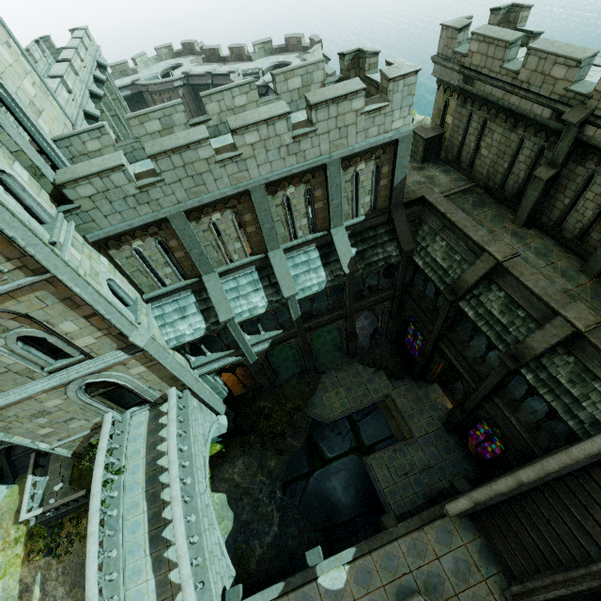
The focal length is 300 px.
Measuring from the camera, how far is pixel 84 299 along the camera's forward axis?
9.54m

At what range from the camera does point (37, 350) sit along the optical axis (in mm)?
10875

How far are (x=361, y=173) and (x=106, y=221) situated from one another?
10.1m

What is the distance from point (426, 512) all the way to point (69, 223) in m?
16.4

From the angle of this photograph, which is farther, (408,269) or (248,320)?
(248,320)

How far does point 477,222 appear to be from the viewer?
14.4 meters

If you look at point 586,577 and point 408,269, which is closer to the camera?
point 586,577

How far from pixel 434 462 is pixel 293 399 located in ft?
30.5

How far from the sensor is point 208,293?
14.4m

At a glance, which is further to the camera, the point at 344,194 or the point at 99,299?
the point at 344,194

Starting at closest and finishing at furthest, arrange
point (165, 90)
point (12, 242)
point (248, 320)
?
point (12, 242) < point (248, 320) < point (165, 90)

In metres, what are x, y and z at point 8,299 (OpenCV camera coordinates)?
(-8.62, -0.04, 8.88)

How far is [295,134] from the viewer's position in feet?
34.6

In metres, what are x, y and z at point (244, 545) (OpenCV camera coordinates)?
(-2.98, 13.06, 16.05)

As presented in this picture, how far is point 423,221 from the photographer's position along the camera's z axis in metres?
15.5

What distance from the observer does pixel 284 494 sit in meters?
18.0

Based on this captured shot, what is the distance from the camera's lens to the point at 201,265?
43.4 ft

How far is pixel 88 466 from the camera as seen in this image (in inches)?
658

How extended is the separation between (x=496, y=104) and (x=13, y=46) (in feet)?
63.2

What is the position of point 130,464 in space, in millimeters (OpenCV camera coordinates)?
(-7677, 7421, 13609)

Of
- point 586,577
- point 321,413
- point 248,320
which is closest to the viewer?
point 586,577

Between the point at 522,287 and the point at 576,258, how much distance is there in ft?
10.1

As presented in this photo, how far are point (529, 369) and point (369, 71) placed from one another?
44.3 feet
